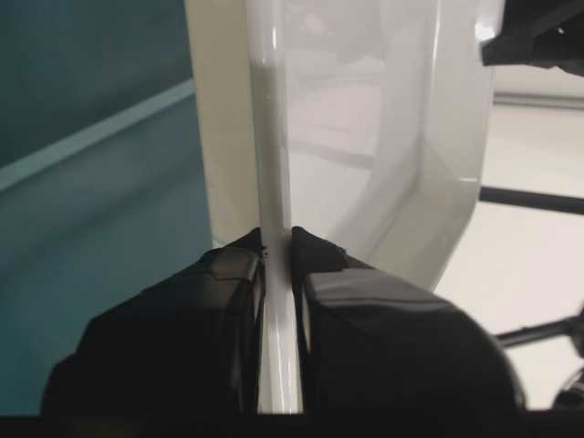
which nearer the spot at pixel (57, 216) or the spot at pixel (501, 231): spot at pixel (57, 216)
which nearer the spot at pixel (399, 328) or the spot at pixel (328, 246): spot at pixel (399, 328)
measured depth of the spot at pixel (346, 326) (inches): 3.6
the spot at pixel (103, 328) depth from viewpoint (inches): 3.5
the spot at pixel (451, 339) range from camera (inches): 3.2
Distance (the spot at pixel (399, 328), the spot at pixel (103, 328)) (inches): 1.8
